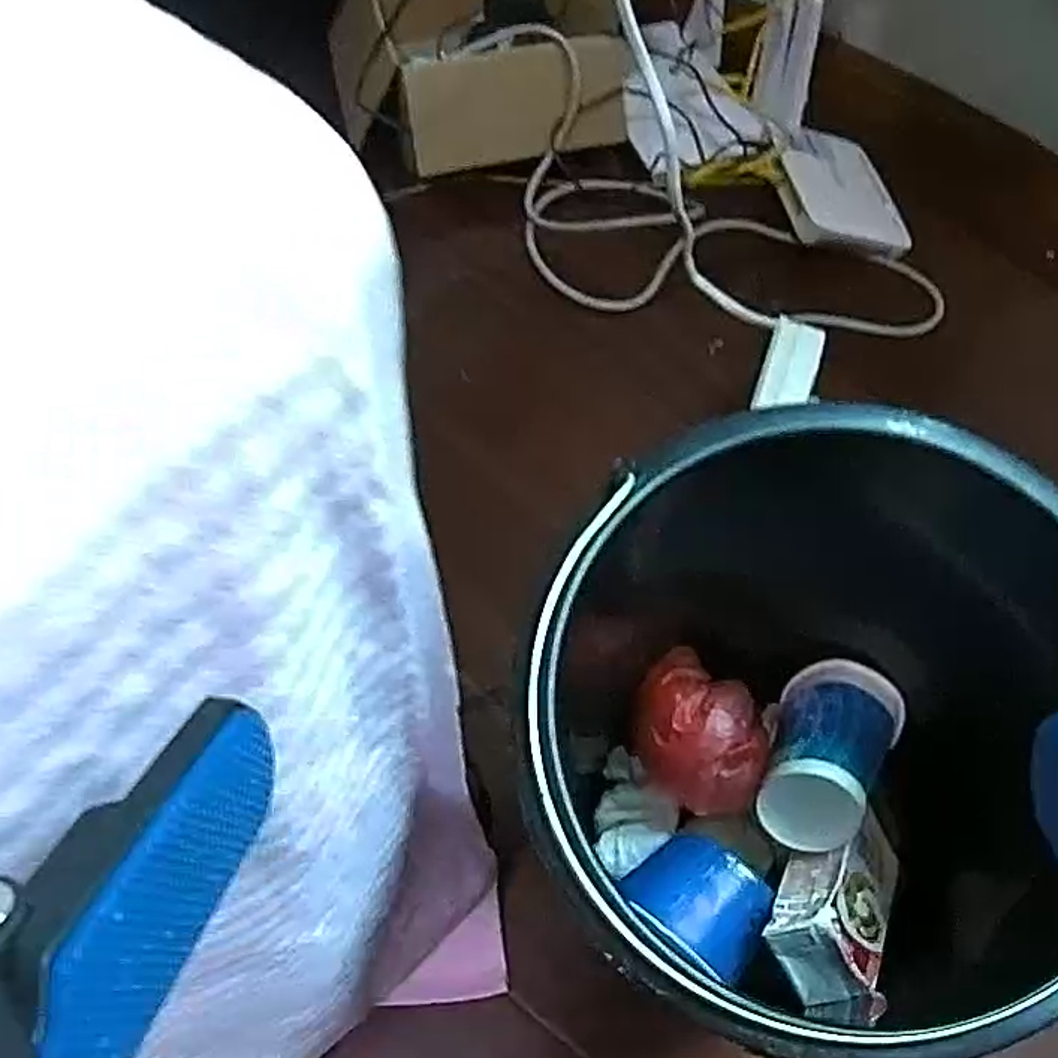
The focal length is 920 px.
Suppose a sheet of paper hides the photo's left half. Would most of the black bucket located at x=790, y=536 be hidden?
no
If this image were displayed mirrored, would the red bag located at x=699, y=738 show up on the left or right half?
left
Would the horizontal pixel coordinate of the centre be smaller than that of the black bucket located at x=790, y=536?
yes
